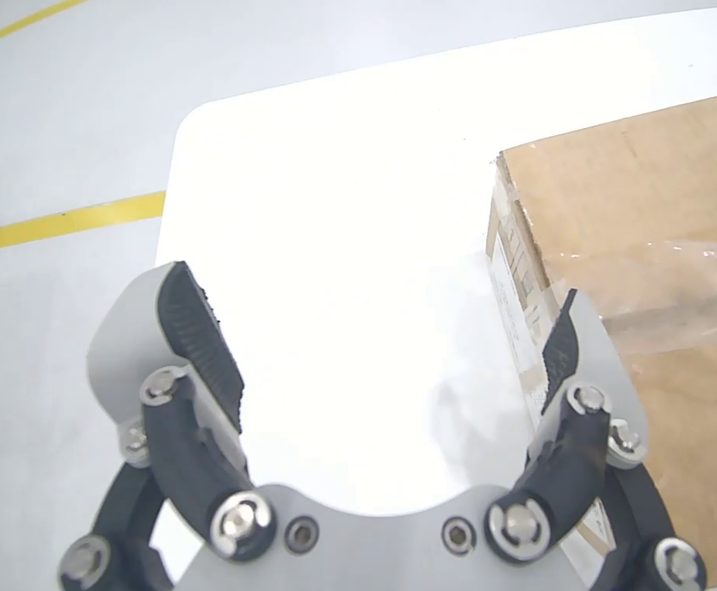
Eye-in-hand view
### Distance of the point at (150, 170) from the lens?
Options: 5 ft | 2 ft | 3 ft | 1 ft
5 ft

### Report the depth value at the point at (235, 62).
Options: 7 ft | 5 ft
5 ft

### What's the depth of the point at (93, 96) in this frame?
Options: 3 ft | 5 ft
5 ft

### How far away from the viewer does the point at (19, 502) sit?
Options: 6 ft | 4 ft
4 ft

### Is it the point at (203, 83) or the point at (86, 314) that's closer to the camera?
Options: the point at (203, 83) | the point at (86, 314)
the point at (86, 314)

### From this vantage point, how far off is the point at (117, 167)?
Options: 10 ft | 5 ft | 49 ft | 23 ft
5 ft

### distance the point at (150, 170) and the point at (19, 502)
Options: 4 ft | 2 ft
4 ft

